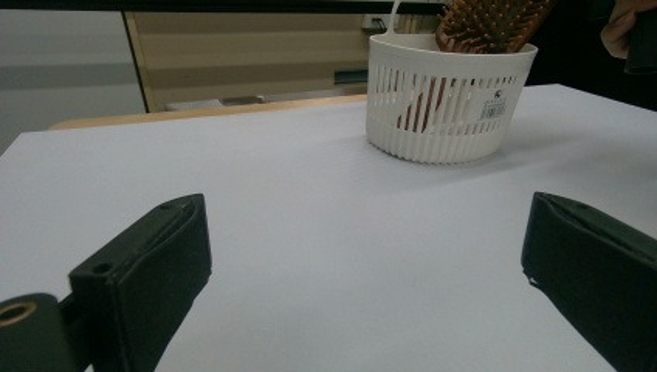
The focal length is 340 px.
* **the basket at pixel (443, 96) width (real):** 3.8in.
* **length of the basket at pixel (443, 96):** 5.3in.
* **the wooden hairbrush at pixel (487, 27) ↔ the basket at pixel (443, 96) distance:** 3.7in.
